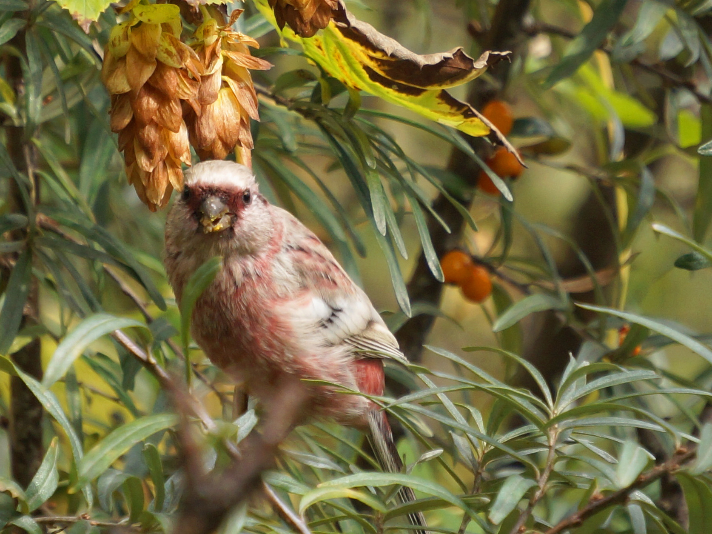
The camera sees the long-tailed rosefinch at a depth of 39.6 cm.
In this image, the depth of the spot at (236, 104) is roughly 31.2 cm.
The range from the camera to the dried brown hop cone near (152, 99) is 30.3 cm.
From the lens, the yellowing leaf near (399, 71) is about 32.2 cm away.
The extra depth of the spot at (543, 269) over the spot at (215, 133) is 15.3 cm.
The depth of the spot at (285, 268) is 40.5 cm.
